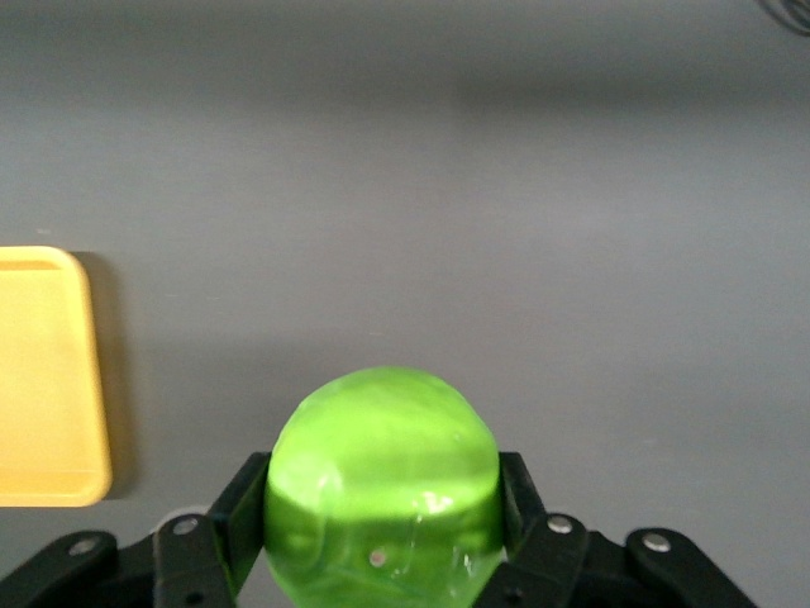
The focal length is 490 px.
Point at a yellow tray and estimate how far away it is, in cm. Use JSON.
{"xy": [55, 450], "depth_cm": 51.2}
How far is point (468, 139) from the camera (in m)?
0.452
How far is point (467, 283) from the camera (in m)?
0.470
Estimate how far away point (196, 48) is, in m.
0.452
